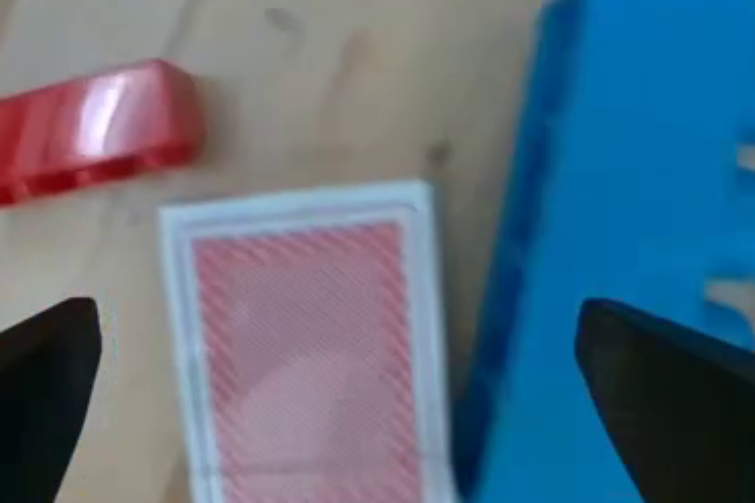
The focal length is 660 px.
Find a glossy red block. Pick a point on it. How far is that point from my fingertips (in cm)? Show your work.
Where the fingertips would meet: pixel (346, 333), depth ~ 11.0 cm
Glossy red block: pixel (53, 137), depth ~ 15.2 cm
Ahead = object depth - fingertip depth = 15.2 - 11.0 = 4.2 cm
Right of the fingertips ~ -6.4 cm
Down from the fingertips ~ -3.8 cm
Straight-line distance = sqrt(ahead**2 + right**2 + down**2) = sqrt(4.2**2 + (-6.4)**2 + (-3.8)**2) = 8.5 cm
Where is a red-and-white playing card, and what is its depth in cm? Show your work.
Pixel: (308, 361)
Edge pixels: (180, 383), (443, 359)
Apparent size = sqrt((443 - 180)**2 + (383 - 359)**2) = 264 px
True size ~ 6.6 cm
Distance = focal length * true size / apparent size = 660 * 6.6 / 264 = 16.5 cm
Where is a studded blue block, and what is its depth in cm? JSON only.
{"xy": [640, 233], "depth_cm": 14.6}
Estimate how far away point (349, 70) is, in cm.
17.5
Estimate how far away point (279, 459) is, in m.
0.170
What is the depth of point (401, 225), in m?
0.161
